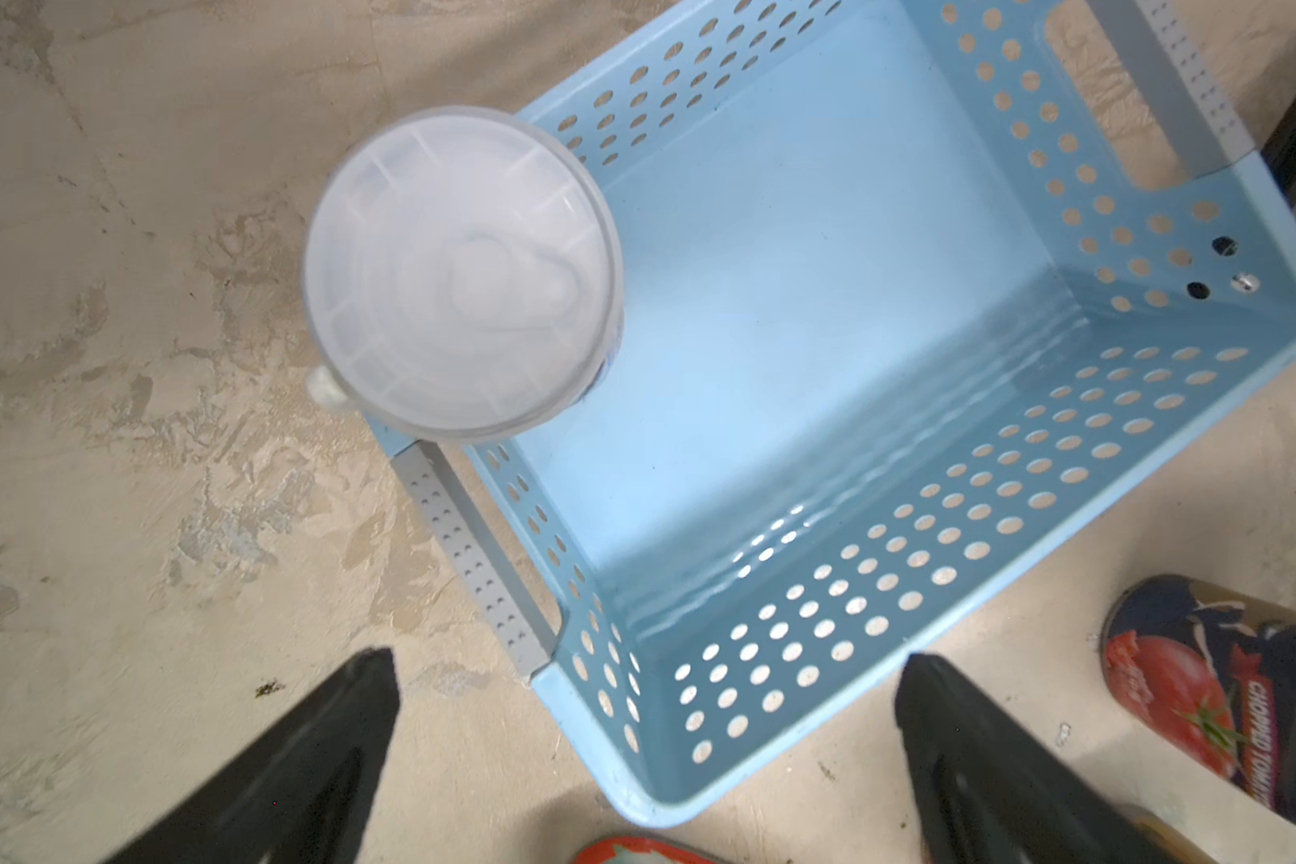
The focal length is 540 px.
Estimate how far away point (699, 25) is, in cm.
18.6
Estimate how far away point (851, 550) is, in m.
0.241
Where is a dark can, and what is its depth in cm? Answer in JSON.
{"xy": [1216, 664], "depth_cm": 23.2}
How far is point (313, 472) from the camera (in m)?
0.247
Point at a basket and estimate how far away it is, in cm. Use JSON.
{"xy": [935, 333], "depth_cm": 26.2}
